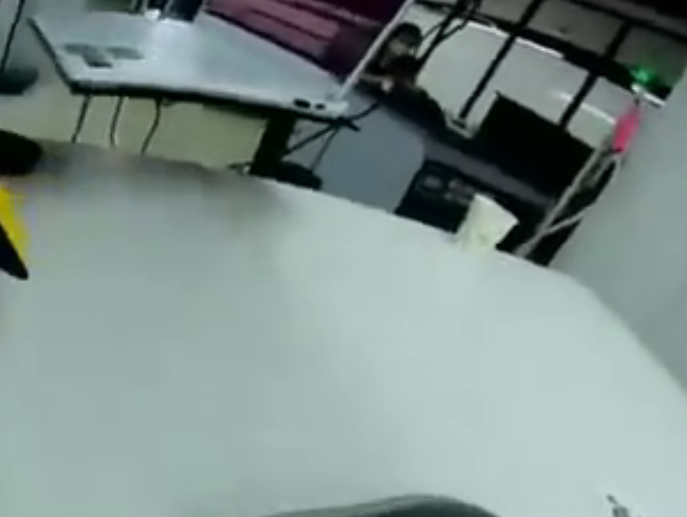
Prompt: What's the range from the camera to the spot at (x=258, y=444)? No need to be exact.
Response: ~9 inches

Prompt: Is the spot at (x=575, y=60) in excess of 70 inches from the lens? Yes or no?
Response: yes

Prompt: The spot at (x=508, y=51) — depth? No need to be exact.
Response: ~162 inches

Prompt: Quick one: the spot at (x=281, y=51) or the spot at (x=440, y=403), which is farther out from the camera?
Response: the spot at (x=281, y=51)

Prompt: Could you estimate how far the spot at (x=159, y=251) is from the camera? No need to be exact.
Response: ~14 inches

